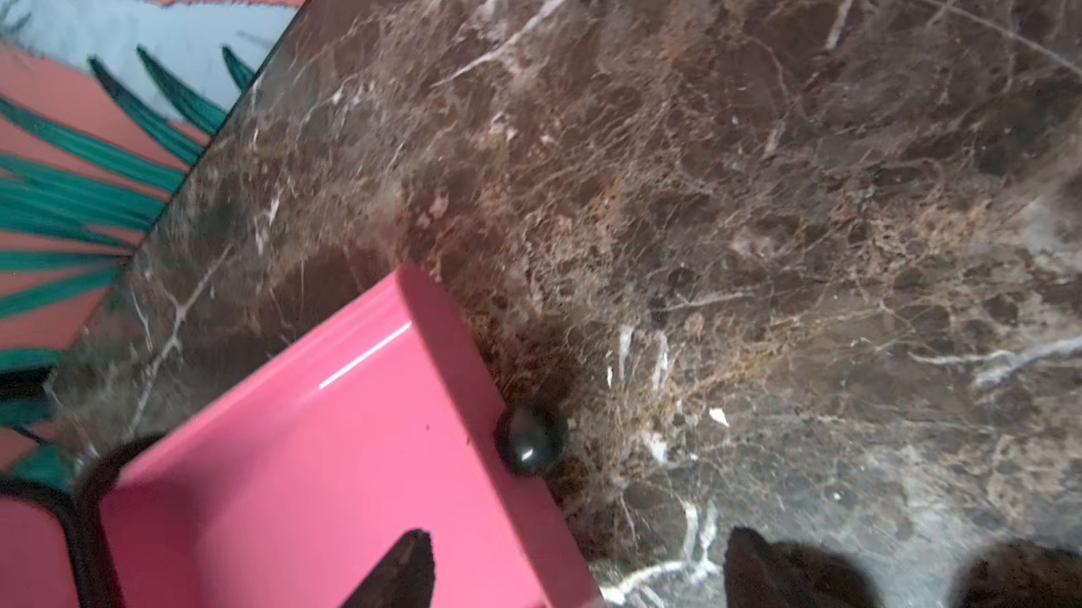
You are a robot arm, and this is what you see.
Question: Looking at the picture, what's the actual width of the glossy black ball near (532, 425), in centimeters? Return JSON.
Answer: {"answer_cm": 2.8}

